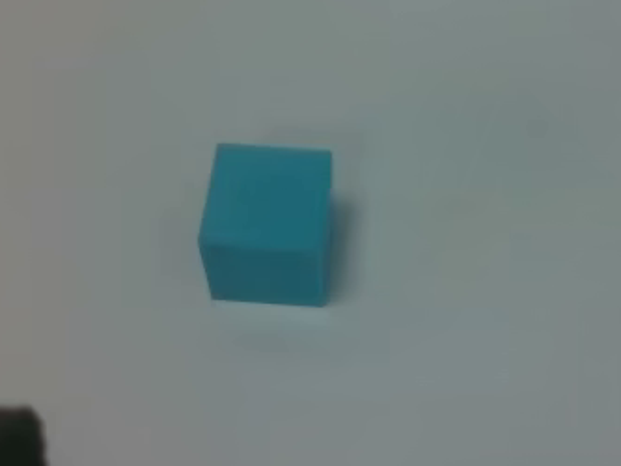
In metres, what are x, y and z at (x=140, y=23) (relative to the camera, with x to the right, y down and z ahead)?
(-0.070, -0.087, 0.474)

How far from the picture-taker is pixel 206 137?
439 millimetres

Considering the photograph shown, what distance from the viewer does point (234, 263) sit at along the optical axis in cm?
38.1

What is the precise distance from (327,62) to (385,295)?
0.368 feet

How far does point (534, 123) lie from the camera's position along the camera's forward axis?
0.439m

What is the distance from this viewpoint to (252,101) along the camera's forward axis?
449 mm

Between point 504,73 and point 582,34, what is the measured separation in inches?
1.63

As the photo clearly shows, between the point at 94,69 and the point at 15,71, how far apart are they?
0.100ft

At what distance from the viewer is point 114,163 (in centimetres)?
43.4

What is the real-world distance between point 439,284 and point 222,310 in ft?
0.249

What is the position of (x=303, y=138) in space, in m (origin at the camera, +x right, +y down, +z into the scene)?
(-0.003, -0.036, 0.438)

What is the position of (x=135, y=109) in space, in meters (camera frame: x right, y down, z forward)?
(-0.068, -0.049, 0.448)

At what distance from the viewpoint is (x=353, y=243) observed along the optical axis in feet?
1.346

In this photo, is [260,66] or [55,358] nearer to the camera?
[55,358]

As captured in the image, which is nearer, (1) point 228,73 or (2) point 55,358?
(2) point 55,358

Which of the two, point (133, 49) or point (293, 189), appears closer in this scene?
point (293, 189)

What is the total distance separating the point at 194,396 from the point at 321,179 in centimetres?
8.2

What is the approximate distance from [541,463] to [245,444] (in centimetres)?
9.4

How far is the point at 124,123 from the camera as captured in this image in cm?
44.4

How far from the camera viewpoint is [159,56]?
0.463 m

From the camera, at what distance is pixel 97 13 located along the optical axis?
477mm
